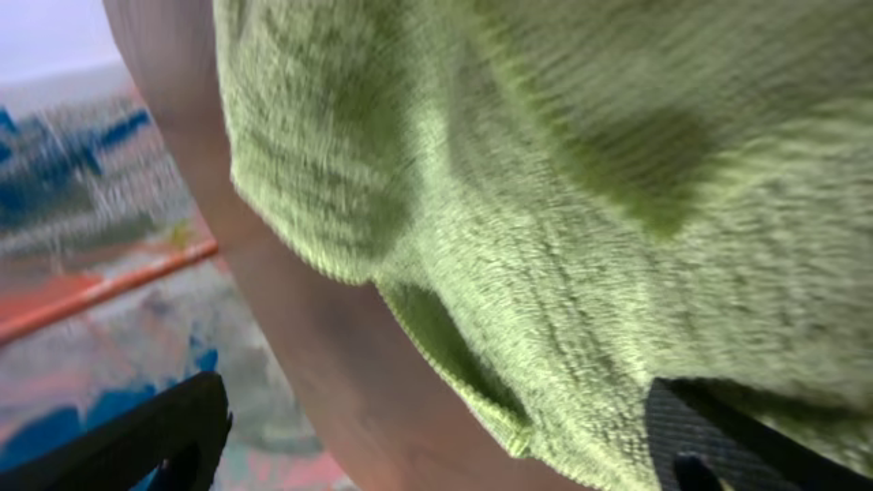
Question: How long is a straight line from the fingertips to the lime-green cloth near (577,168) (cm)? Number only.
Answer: 5.8

